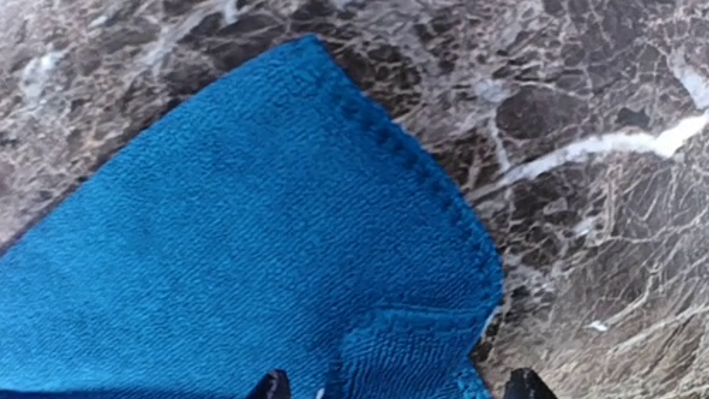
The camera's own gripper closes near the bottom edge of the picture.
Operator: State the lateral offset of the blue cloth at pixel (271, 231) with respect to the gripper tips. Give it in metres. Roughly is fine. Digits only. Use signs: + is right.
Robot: -0.03
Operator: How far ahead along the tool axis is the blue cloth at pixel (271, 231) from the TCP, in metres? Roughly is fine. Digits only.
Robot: 0.02
